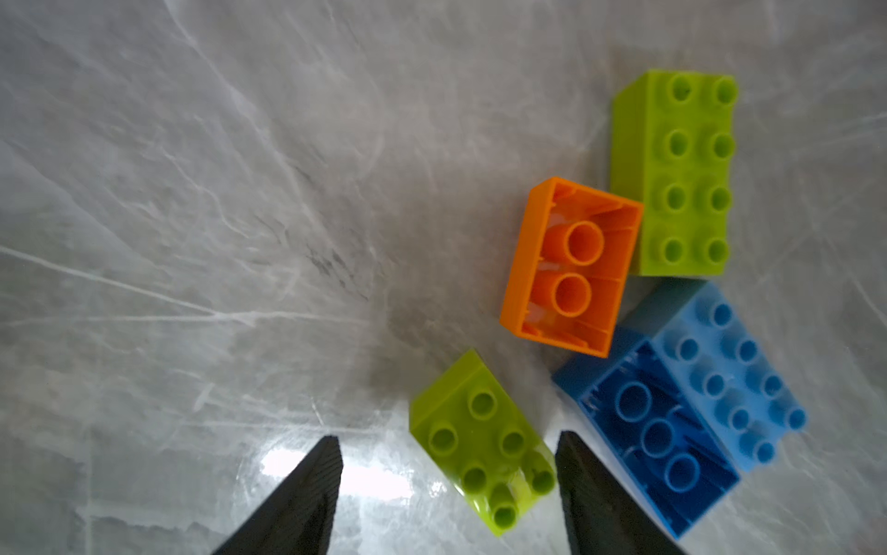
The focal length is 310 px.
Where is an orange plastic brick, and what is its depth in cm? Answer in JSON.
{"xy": [580, 224], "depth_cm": 10.0}
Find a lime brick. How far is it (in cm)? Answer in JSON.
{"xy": [672, 110], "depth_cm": 10.4}
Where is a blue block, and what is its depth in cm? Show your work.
Pixel: (629, 397)
Endpoints: (600, 358), (712, 505)
Size in pixels = √((712 - 600)² + (505 - 358)²) = 185 px
True size ≈ 6.6 cm
Depth = focal length · true size / size in pixels = 310 · 6.6 / 185 = 11.1 cm
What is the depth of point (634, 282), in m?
0.126
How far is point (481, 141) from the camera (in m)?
0.116
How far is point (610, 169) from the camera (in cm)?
12.1
